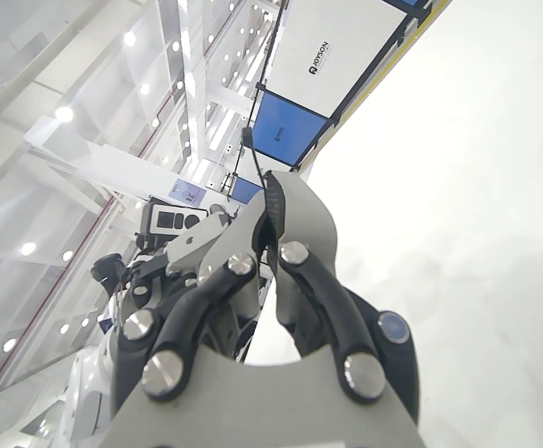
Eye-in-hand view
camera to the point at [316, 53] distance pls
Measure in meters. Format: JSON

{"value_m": 2.340}

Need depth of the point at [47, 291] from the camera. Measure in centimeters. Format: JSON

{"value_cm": 495.9}

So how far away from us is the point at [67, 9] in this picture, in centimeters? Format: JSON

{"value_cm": 334.2}

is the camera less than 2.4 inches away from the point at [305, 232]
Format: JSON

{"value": false}

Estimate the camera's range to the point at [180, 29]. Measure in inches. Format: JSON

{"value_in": 191.8}

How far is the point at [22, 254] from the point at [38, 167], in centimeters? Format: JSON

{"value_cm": 144.7}

